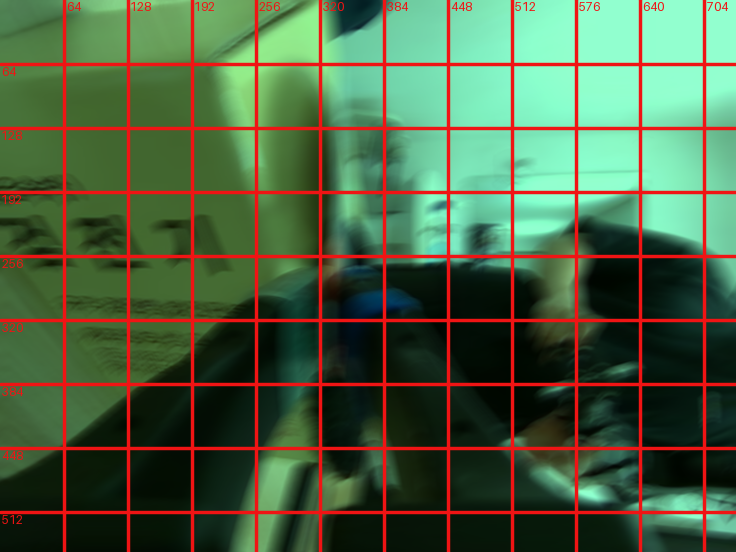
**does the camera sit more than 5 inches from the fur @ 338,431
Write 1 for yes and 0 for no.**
1

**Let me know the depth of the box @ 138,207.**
~4.8 inches

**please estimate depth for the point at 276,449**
~7.7 inches

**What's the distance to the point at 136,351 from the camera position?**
~6.6 inches

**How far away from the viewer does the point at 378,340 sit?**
~3.7 inches

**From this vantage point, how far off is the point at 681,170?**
~81.2 inches

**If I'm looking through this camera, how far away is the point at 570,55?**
~60.2 inches

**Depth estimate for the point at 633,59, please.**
~60.1 inches

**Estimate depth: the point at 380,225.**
~89.6 inches

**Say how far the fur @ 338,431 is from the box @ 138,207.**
~4.2 inches

